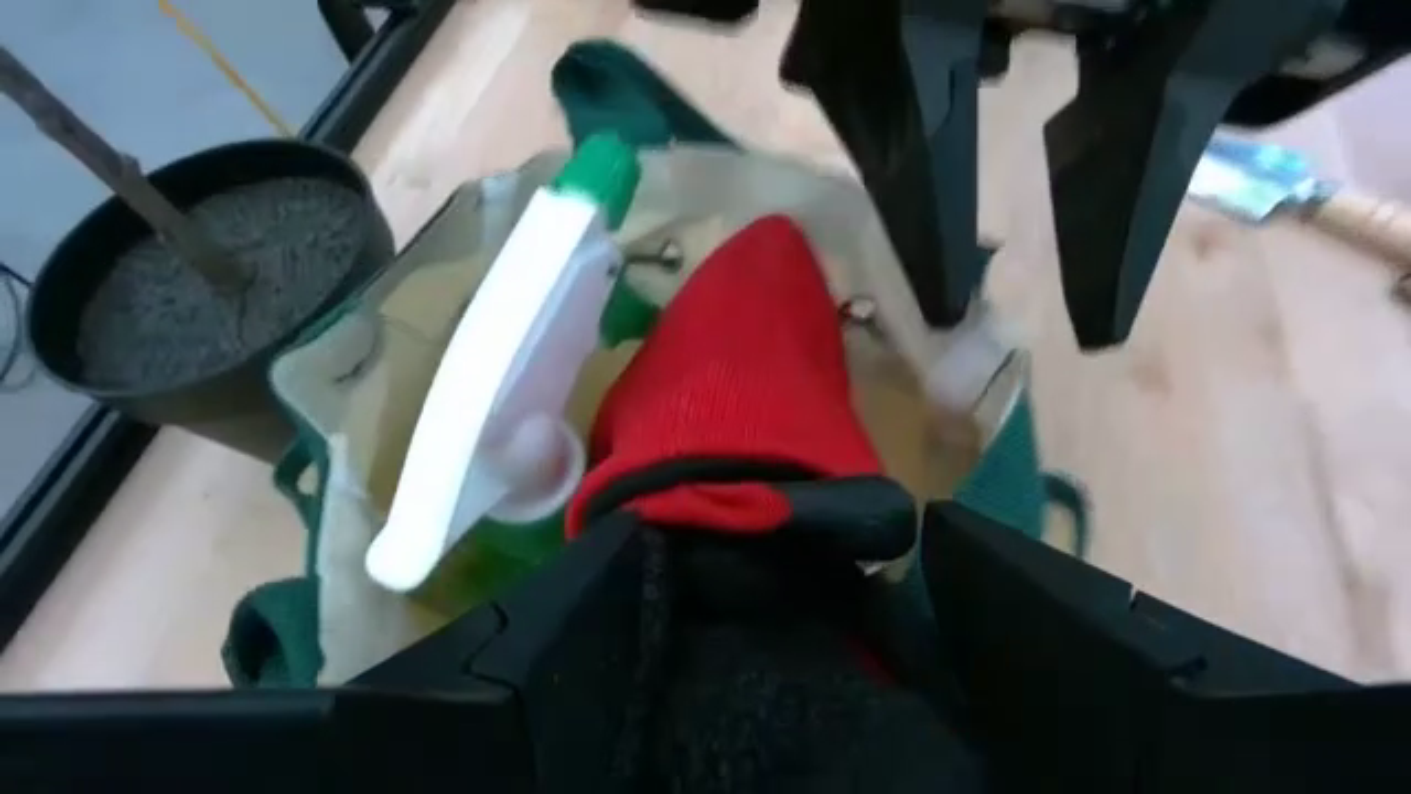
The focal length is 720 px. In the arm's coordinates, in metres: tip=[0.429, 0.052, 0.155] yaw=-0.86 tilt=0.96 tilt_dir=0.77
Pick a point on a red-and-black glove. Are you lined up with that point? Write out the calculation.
Red-and-black glove: pixel (739, 378)
Going straight down, the gripper lands at: (777, 530)
Error right in the picture ≈ -0.006 m
Error up in the picture ≈ 0.027 m
Picture right, in the arm's axes = (cos(yaw), sin(yaw)) = (cos(-0.86), sin(-0.86)) = (0.652, -0.758)
Picture up, in the arm's axes = (-sin(yaw), cos(yaw)) = (0.758, 0.652)
Move = error right × picture right + error up × picture up = -0.006 × (0.652, -0.758) + 0.027 × (0.758, 0.652) = (0.017, 0.022) m
New position = tip + move = (0.429, 0.052) + (0.017, 0.022) = (0.446, 0.074) m
Distance to move = √(0.017² + 0.022²) = 0.028 m
Lined up (within 0.02 m)? 0.028 ≥ 0.02, so no
